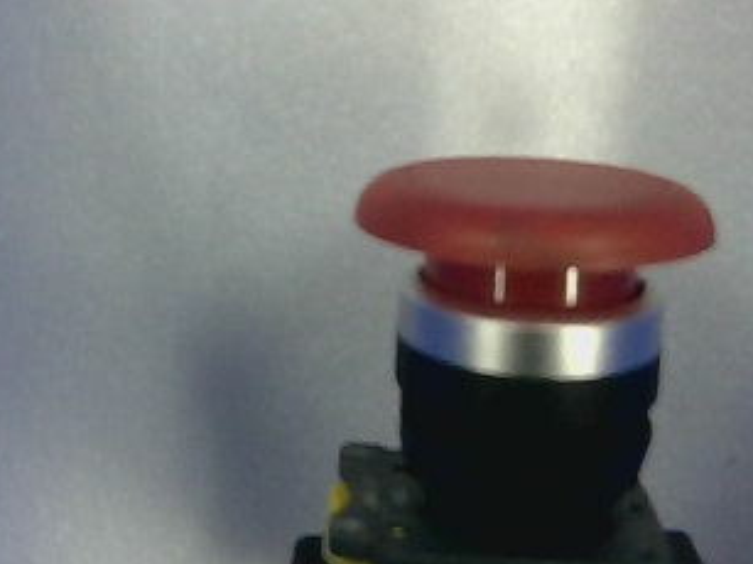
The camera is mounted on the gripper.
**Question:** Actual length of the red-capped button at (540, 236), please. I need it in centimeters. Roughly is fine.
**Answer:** Approx. 4 cm

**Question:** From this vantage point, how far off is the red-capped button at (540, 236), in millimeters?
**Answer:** Approx. 122 mm

